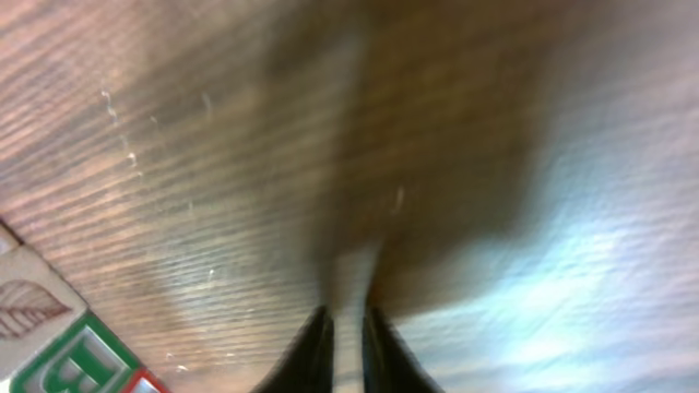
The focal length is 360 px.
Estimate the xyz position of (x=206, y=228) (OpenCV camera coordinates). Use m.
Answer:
(-0.037, 0.009, 0.093)

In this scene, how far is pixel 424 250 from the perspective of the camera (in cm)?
8.1

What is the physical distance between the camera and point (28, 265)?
117mm

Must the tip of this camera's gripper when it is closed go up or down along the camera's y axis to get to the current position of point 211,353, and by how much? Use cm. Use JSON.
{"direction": "down", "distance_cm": 1.9}

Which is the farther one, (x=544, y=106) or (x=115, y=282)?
(x=115, y=282)

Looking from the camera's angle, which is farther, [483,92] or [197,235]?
[197,235]

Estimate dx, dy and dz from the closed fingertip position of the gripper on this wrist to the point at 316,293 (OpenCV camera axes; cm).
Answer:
(-0.8, -0.8, 0.1)

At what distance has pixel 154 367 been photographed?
13.4cm

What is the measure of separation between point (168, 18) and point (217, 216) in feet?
0.149

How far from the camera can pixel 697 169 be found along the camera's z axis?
0.061m

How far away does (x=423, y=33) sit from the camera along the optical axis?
0.198 ft

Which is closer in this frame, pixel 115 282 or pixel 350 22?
pixel 350 22

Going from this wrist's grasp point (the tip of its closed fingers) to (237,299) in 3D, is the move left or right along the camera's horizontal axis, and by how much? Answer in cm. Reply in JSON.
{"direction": "left", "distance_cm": 3.2}

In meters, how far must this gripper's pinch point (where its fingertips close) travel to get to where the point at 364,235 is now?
0.028

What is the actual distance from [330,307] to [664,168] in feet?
0.258

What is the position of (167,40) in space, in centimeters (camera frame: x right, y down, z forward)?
(-3.6, -3.1, 7.1)

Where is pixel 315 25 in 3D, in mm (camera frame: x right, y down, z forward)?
(-6, -30, 63)

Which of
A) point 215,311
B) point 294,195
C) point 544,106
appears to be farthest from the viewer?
point 215,311

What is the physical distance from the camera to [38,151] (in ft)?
0.304

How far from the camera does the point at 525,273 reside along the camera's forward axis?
0.079 metres

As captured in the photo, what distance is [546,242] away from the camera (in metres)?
0.074

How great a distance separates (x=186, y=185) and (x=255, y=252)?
0.080 feet

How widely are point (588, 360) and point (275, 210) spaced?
85 millimetres

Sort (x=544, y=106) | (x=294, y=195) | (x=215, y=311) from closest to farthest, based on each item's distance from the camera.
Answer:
(x=544, y=106)
(x=294, y=195)
(x=215, y=311)

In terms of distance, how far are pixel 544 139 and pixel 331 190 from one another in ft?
0.141

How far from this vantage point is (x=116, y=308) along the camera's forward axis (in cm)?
12.0
